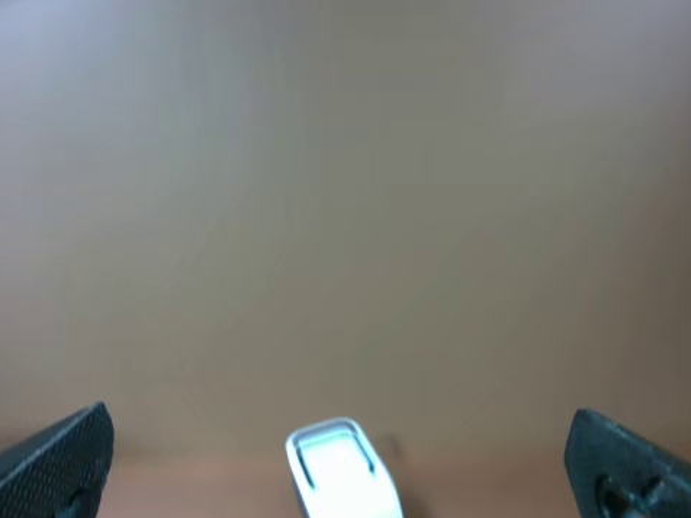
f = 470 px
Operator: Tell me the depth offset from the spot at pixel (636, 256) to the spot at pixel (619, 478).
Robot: -19.3 inches
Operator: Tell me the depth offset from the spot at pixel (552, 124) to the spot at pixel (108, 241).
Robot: 5.3 inches
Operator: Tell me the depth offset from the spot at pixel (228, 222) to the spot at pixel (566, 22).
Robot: -4.5 inches
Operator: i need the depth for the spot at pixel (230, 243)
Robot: 26.1 inches
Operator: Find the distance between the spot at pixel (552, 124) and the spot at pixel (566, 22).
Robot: 4.6 inches
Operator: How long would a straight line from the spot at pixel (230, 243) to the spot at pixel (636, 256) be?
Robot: 20.6 inches
